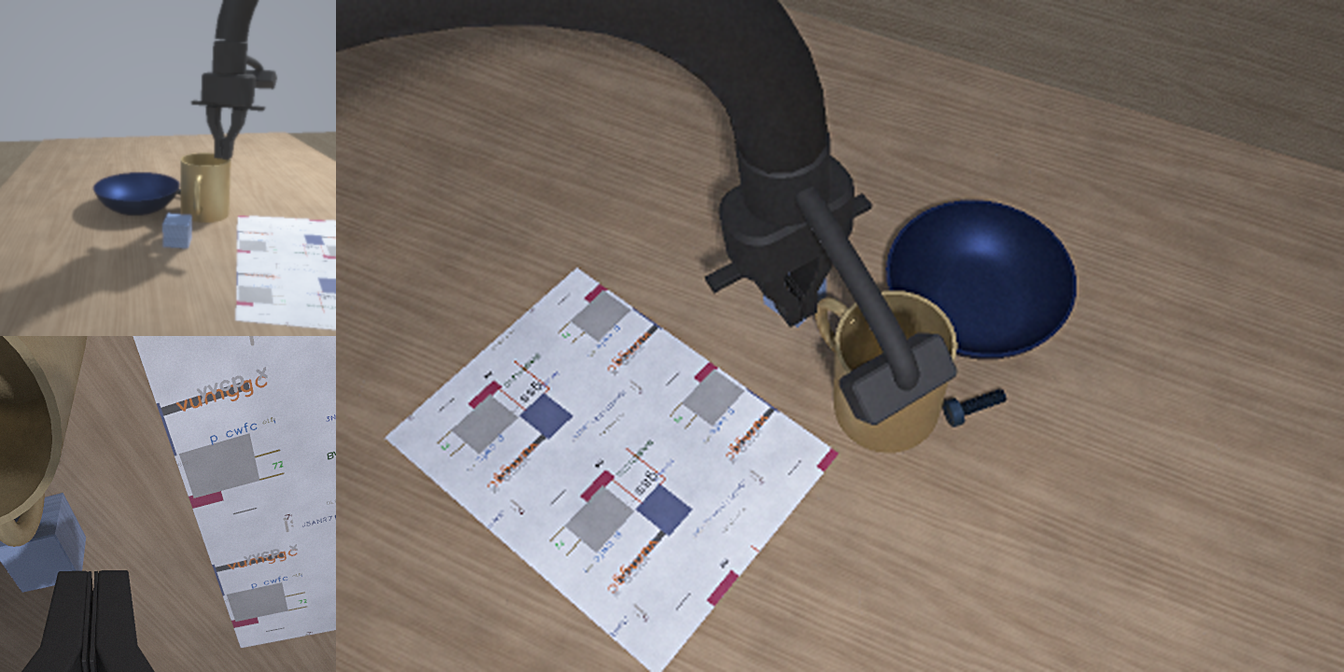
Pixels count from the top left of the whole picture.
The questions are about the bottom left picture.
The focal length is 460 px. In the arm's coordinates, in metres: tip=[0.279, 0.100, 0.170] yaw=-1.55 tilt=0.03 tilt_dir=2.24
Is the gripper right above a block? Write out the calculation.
Block: at (46, 548)
Where the gripper would land: (109, 416)
Offset right in the picture: about -0.036 m
Offset up in the picture: about -0.062 m
Picture right, in the arm's axes = (cos(yaw), sin(yaw)) = (cos(-1.55), sin(-1.55)) = (0.021, -1.000)
Picture up, in the arm's axes = (-sin(yaw), cos(yaw)) = (1.000, 0.021)
Move = offset right * picture right + offset up * picture up = -0.036 * (0.021, -1.000) + (-0.062) * (1.000, 0.021) = (-0.063, 0.035) m
New position = tip + move = (0.279, 0.100) + (-0.063, 0.035) = (0.216, 0.135) m
Distance to move = sqrt((-0.063)^2 + 0.035^2) = 0.072 m
Lined up (within 0.02 m)? 0.072 >= 0.02, so no
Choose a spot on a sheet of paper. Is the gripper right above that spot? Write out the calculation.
Sheet of paper: at (302, 472)
Where the gripper would land: (109, 416)
Offset right in the picture: about 0.113 m
Offset up in the picture: about -0.037 m
Picture right, in the arm's axes = (cos(yaw), sin(yaw)) = (cos(-1.55), sin(-1.55)) = (0.021, -1.000)
Picture up, in the arm's axes = (-sin(yaw), cos(yaw)) = (1.000, 0.021)
Move = offset right * picture right + offset up * picture up = 0.113 * (0.021, -1.000) + (-0.037) * (1.000, 0.021) = (-0.035, -0.114) m
New position = tip + move = (0.279, 0.100) + (-0.035, -0.114) = (0.244, -0.014) m
Distance to move = sqrt((-0.035)^2 + (-0.114)^2) = 0.119 m
Lined up (within 0.02 m)? 0.119 >= 0.02, so no
